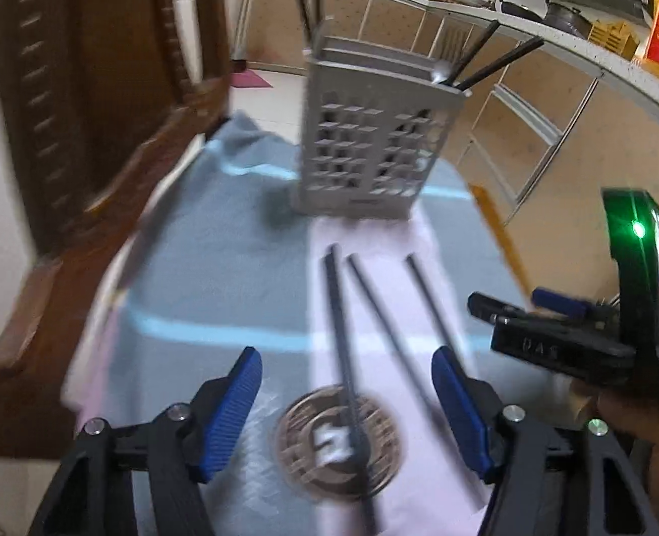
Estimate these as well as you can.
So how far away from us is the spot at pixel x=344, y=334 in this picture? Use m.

0.235

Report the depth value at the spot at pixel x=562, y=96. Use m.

0.550

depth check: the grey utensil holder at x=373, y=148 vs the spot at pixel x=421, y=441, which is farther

grey utensil holder at x=373, y=148

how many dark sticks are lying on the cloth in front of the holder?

three

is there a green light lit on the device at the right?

yes, it's lit

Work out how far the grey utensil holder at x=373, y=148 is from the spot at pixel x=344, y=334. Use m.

0.165

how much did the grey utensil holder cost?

Can't tell the price from a photo.

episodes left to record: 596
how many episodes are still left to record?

There are 596 episodes left to record.

